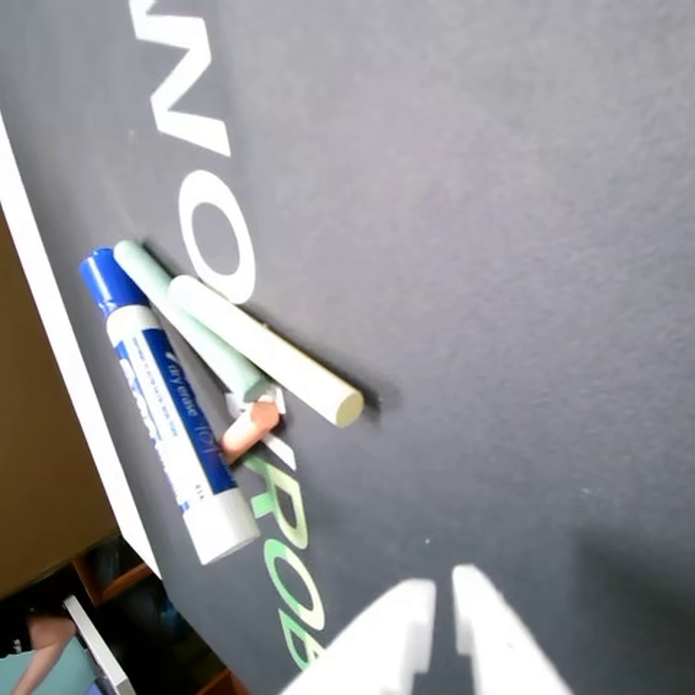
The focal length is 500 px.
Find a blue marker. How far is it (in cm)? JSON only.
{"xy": [215, 507], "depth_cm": 15.8}
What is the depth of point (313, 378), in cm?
12.2
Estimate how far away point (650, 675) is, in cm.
9.4
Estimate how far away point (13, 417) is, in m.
0.426
